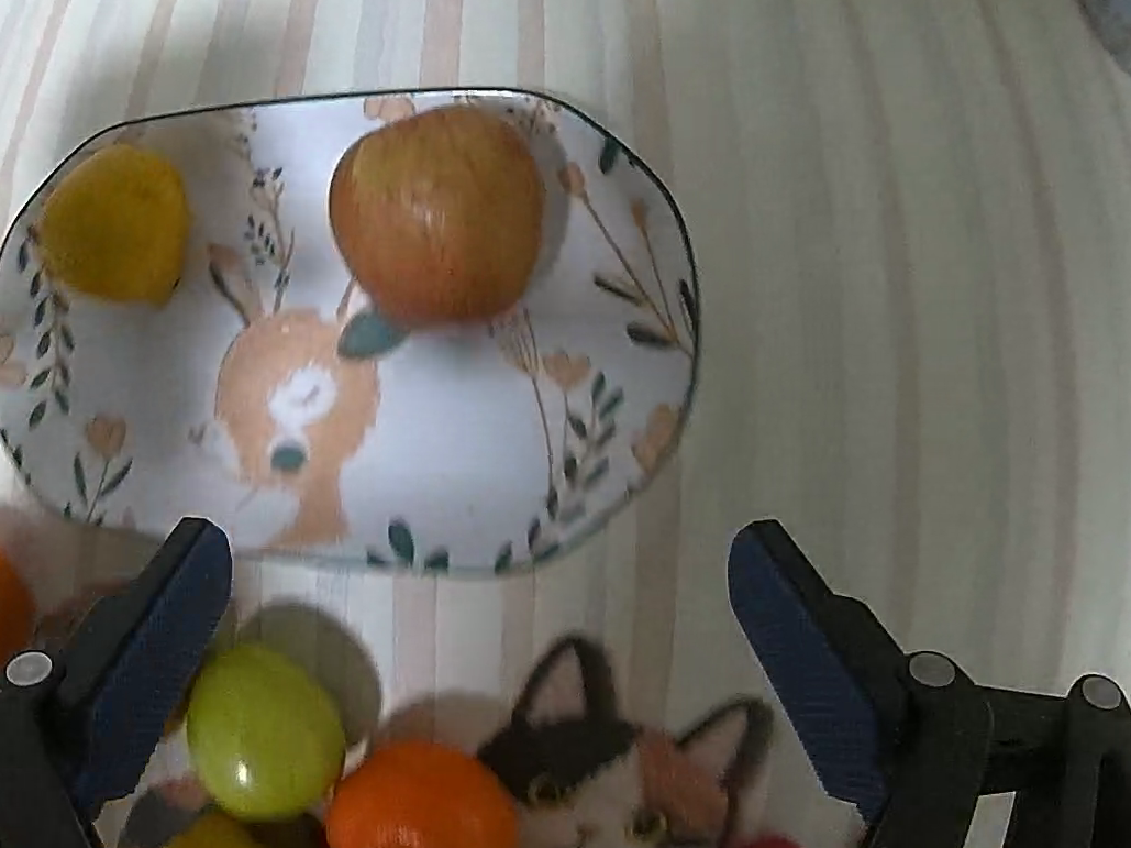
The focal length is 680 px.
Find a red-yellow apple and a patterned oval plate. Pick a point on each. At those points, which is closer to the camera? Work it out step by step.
Red-yellow apple: at (439, 232), depth ~ 17.8 cm
Patterned oval plate: at (592, 452), depth ~ 20.8 cm
Depths: 17.8 < 20.8
Closer: red-yellow apple
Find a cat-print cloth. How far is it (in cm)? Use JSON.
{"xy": [625, 793], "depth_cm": 20.1}
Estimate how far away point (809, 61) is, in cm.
23.7
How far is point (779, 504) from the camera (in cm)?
21.3
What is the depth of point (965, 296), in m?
0.21
